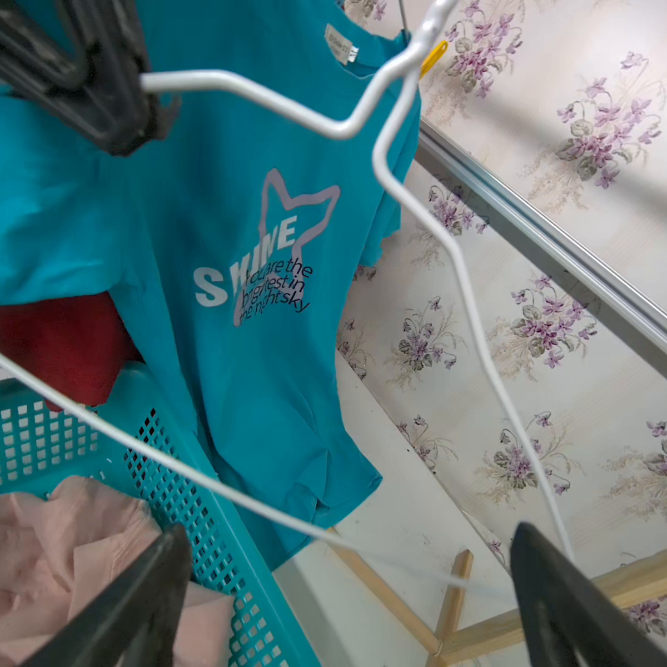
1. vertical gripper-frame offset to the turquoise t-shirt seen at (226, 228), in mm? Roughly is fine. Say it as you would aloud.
Up: twenty-five millimetres.
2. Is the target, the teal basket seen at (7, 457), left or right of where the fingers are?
Left.
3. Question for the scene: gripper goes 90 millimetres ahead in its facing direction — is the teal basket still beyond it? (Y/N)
Y.
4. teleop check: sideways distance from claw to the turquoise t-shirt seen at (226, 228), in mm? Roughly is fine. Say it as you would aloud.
Left: ninety-six millimetres.
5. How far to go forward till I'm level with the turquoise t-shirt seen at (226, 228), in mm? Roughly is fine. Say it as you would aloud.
Two hundred thirty-one millimetres.
